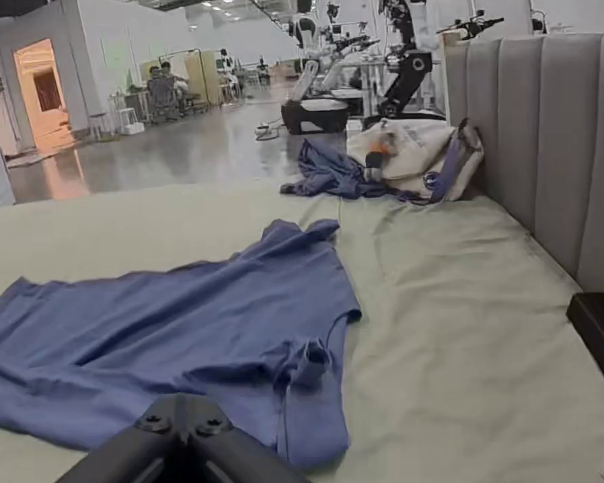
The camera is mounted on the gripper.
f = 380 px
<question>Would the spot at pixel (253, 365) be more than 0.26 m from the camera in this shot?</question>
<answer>Yes</answer>
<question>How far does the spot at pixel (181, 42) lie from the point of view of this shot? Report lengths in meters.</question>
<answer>Somewhere near 6.834 m.</answer>
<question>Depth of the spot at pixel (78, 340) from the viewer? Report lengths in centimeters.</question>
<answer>The depth is 44.7 cm.</answer>
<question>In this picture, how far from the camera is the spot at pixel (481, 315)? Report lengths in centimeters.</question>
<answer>Depth: 47.6 cm.</answer>
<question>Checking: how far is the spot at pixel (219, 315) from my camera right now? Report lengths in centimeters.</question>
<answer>The spot at pixel (219, 315) sits about 50.6 cm away.</answer>
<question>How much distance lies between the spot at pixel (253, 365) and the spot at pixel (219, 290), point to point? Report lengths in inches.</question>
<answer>Somewhere around 7.9 in.</answer>
